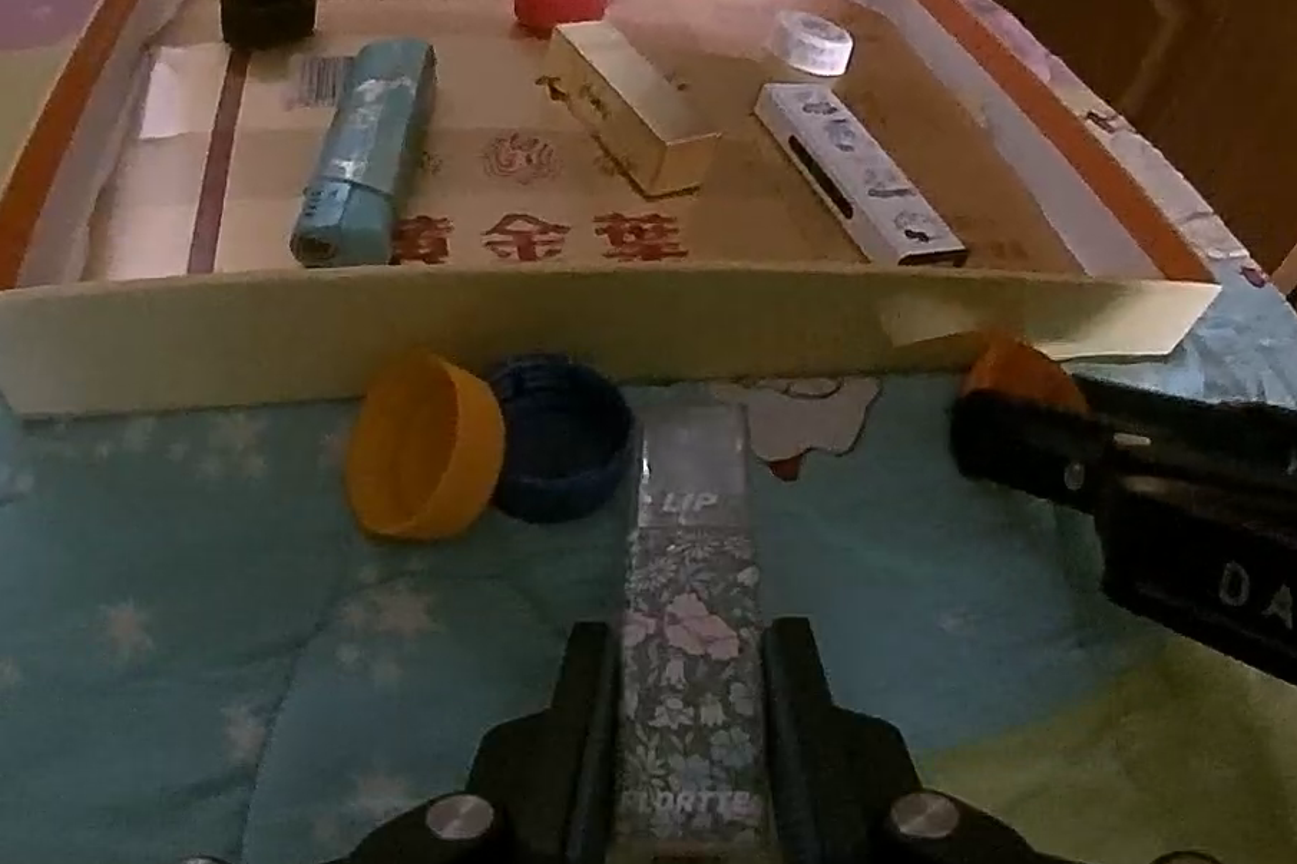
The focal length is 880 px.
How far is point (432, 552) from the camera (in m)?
0.142
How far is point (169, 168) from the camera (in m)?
0.181
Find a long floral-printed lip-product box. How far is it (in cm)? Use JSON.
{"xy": [695, 566], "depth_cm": 12.4}
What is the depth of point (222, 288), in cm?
12.5
